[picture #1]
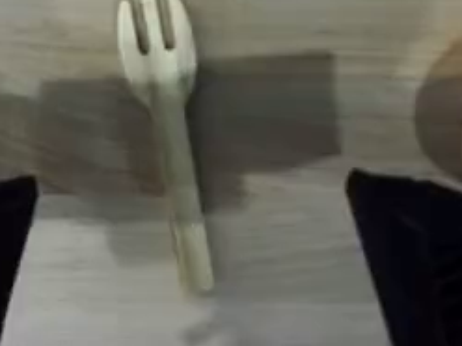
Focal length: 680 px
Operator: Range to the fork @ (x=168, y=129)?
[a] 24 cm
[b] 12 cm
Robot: [a]
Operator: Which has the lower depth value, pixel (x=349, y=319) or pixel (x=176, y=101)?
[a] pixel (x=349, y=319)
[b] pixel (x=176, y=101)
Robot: [b]
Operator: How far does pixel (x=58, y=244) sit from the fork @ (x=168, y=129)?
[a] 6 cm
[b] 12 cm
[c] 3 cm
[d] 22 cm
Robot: [a]
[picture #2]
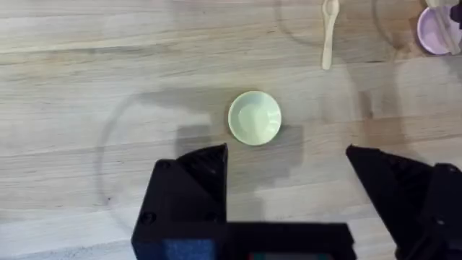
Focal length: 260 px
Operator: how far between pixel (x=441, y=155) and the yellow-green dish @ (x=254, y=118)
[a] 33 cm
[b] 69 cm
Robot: [a]
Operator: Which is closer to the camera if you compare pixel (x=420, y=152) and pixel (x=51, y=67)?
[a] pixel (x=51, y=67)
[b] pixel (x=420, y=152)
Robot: [a]
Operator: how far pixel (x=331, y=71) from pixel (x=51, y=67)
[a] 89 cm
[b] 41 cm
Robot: [b]
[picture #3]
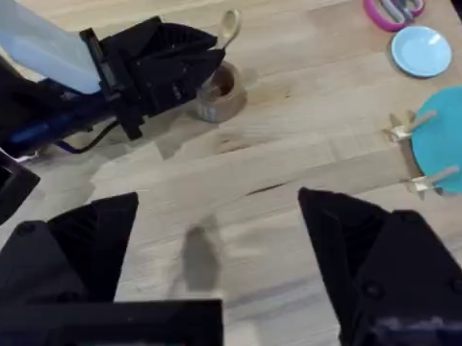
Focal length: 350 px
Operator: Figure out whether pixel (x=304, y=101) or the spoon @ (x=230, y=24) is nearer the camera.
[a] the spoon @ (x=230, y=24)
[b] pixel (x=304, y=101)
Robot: [a]
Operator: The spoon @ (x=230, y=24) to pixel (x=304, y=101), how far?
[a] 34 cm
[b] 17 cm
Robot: [b]
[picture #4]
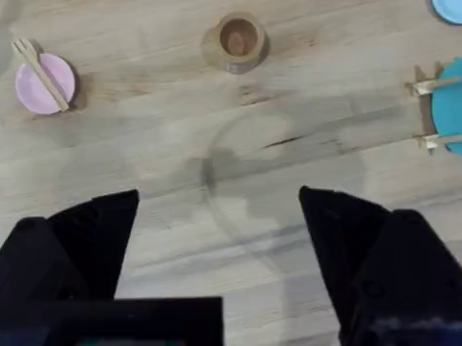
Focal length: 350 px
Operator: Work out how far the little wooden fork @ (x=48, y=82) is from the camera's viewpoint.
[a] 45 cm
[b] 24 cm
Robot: [a]
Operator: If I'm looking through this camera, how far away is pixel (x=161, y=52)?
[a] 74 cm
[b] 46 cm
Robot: [b]
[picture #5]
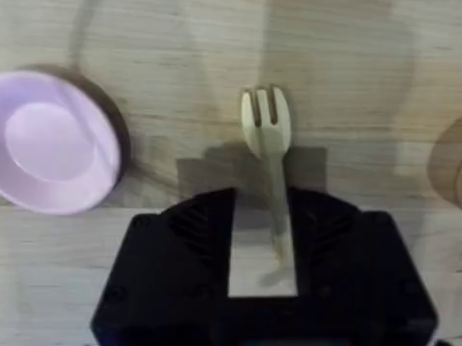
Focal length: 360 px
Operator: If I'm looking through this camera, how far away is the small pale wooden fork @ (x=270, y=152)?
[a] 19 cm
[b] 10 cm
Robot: [a]
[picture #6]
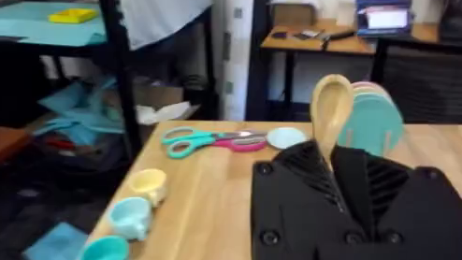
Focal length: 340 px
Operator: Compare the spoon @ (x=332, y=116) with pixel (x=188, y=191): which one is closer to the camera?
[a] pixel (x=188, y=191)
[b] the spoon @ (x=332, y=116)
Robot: [b]
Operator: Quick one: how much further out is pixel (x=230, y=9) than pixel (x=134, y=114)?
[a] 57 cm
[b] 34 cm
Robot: [a]
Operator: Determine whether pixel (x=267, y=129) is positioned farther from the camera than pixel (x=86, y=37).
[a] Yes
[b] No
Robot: [b]
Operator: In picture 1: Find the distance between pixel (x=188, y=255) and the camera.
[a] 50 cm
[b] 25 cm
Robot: [b]
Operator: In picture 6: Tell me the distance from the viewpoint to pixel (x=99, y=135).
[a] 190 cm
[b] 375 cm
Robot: [a]
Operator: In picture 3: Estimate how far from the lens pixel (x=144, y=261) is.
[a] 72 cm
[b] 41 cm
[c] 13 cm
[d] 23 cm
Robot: [b]
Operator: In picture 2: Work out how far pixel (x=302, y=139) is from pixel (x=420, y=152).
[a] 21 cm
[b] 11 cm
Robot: [a]
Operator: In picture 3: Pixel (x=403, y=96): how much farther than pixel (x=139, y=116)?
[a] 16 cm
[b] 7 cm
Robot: [a]
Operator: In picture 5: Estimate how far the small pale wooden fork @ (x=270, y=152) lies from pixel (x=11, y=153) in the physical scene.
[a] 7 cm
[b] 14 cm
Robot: [b]
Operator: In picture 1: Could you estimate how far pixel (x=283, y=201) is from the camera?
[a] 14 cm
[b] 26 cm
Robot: [b]
